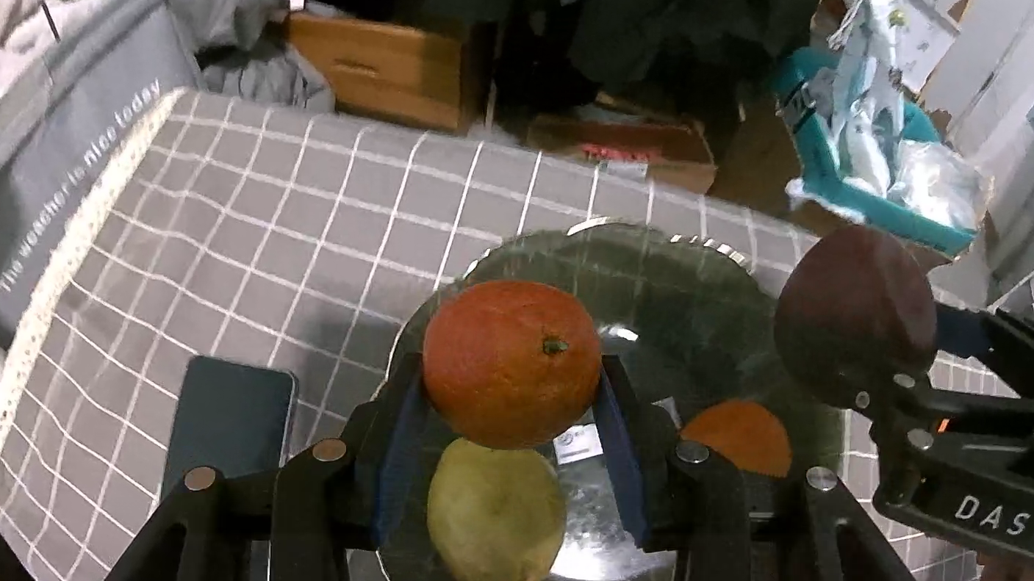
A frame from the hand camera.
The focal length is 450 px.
### Would moving the orange at pixel x=512, y=350 a bit to the left, as the camera sees it, bring it sideways closer to the dark phone?
yes

### If your gaze crosses the photo side to side and lands on the dark phone later than the orange at pixel x=512, y=350, which edge is it heading toward, left or right?
left

### If a flash went off at the camera, which object would its light reach first, the orange at pixel x=512, y=350 or the dark phone?
the orange

### Considering only the dark phone and the orange at pixel x=512, y=350, is the dark phone in the background or the foreground?
the background

